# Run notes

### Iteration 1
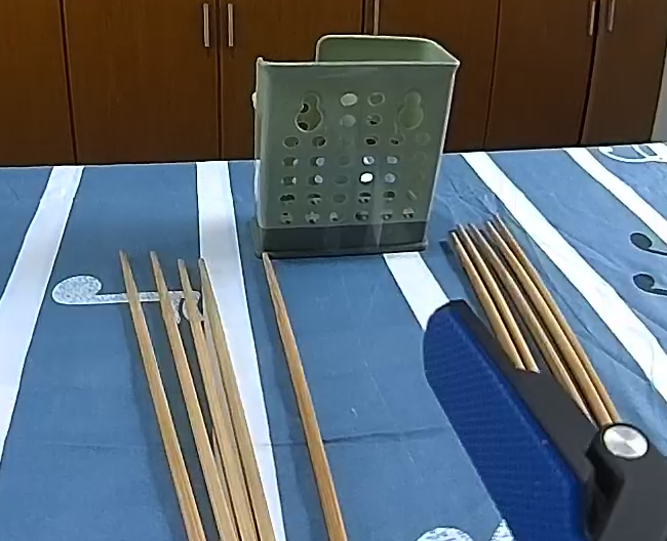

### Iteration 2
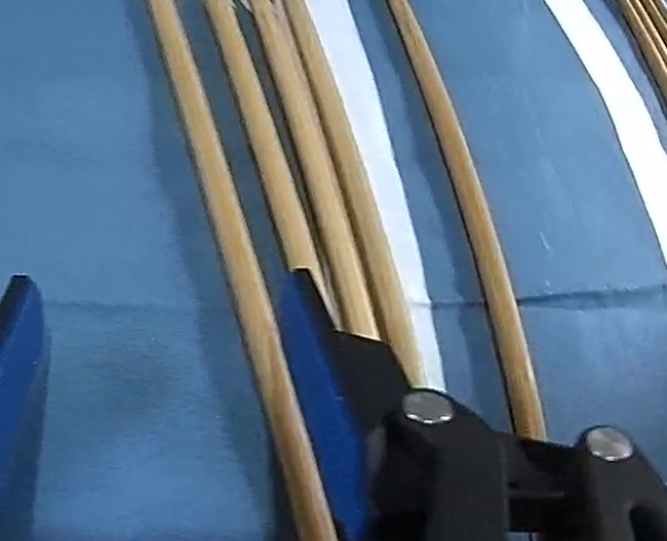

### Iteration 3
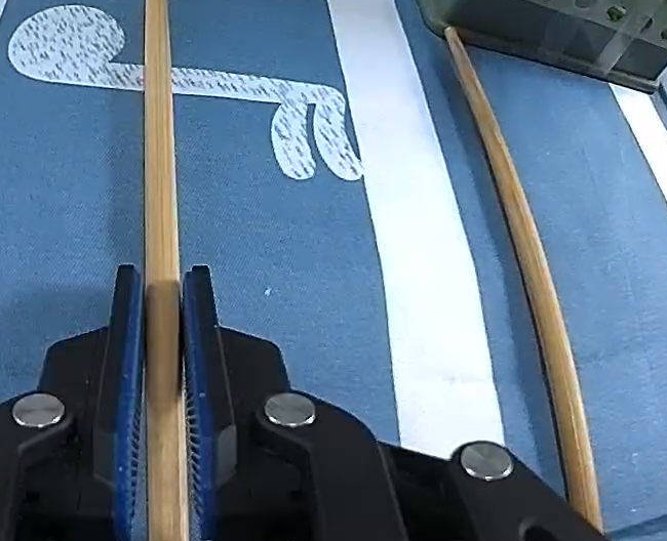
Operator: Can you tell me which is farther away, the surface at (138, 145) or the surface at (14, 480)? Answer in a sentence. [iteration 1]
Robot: The more distant is the surface at (138, 145).
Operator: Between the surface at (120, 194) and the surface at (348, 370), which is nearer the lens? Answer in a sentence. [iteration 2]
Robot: The surface at (348, 370) is the nearer one.
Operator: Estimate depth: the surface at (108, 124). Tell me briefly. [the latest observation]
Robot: 14.4 cm.
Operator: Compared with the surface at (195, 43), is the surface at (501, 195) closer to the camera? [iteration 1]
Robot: yes
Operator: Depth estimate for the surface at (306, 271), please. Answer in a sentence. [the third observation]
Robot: The camera is 14.7 cm from the surface at (306, 271).
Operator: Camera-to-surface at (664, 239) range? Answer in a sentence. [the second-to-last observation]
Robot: The camera is 20.9 cm from the surface at (664, 239).
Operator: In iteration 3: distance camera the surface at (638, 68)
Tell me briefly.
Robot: Around 24.5 cm.
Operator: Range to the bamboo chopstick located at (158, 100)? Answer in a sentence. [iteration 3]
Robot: That's 14.6 cm.
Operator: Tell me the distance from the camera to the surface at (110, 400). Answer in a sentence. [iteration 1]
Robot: That's 31.5 cm.
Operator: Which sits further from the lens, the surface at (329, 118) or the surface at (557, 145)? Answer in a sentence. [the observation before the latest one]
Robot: I think the surface at (557, 145).
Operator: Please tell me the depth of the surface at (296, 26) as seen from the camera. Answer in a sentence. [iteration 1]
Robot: I'd estimate 147.4 cm.
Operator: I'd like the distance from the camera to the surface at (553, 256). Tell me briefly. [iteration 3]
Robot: Somewhere near 18.1 cm.
